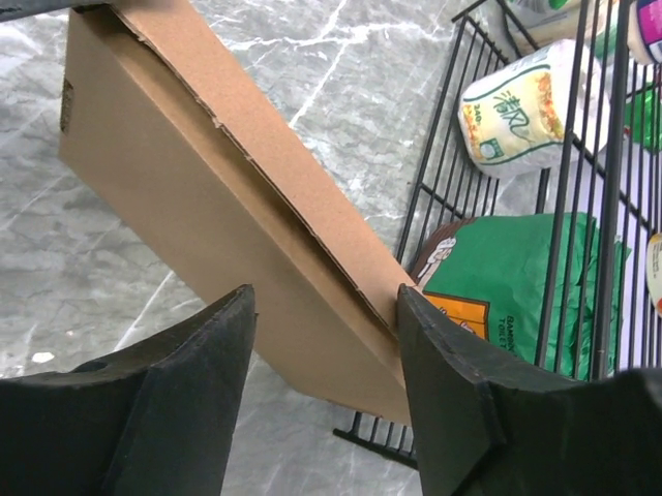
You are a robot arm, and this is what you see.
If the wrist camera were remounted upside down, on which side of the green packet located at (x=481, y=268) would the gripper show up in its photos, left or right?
right
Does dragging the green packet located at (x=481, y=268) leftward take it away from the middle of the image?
no
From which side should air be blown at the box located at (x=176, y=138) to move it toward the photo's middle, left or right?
left
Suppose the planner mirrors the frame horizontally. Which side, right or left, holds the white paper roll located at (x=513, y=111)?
left
